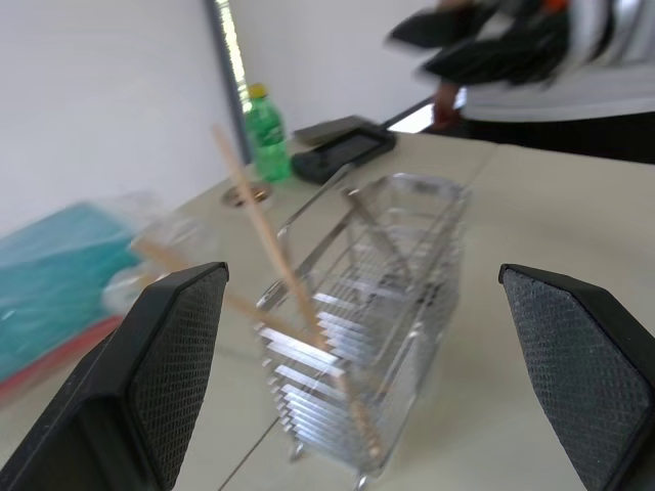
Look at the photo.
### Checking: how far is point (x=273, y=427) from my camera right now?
Roughly 34.2 cm

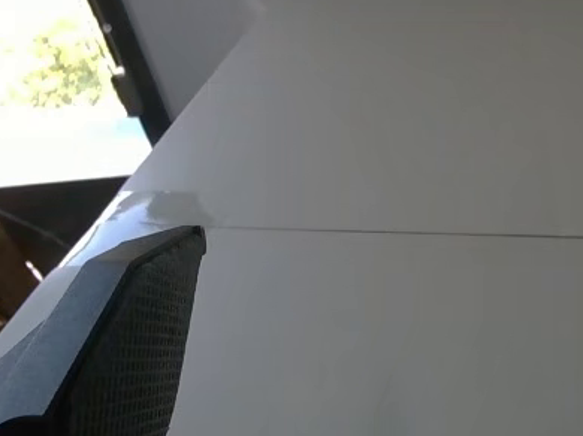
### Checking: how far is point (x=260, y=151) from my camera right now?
Roughly 37.9 cm

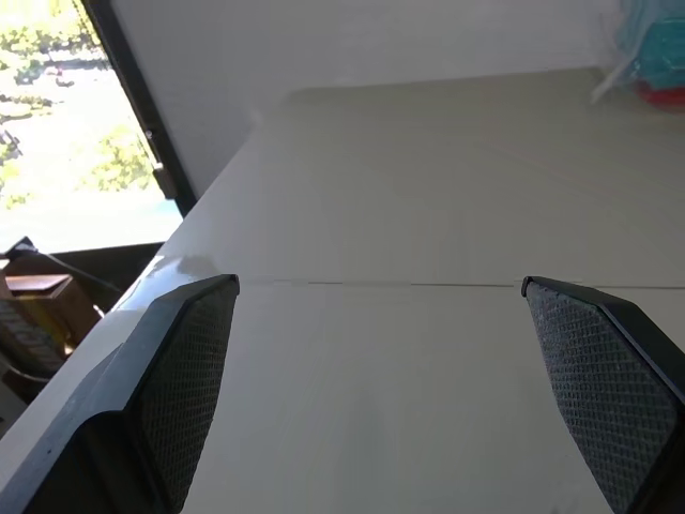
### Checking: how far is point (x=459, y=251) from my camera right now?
Roughly 29.8 cm

